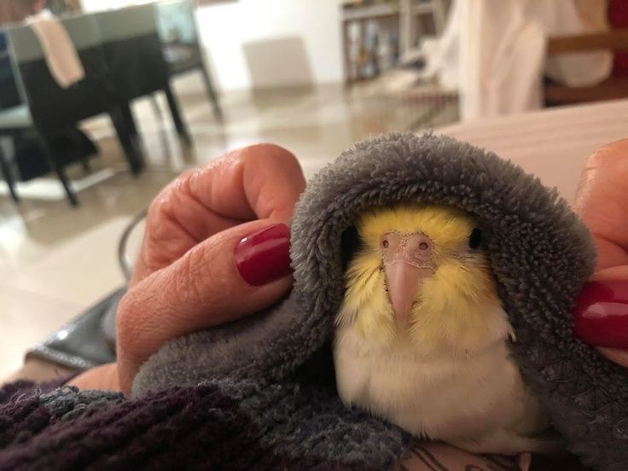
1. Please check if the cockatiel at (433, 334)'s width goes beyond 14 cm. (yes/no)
no
